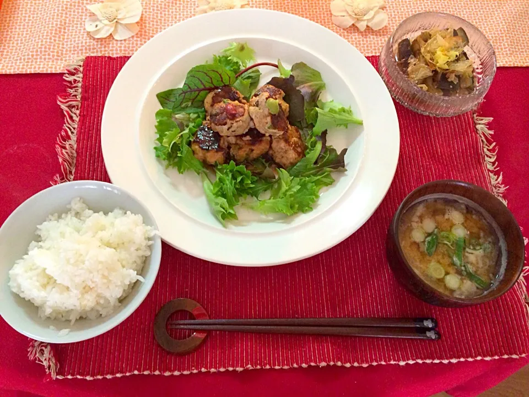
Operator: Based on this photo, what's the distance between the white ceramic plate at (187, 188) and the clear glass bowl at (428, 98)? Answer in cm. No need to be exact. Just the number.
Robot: 24
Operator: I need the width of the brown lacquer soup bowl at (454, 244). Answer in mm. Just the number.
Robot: 111
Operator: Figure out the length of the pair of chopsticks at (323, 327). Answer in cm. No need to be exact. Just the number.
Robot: 21
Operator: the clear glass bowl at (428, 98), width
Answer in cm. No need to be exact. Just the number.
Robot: 10
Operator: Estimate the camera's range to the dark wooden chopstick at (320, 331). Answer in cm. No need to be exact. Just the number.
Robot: 41
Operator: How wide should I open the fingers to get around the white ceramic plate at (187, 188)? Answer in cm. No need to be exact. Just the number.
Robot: 26
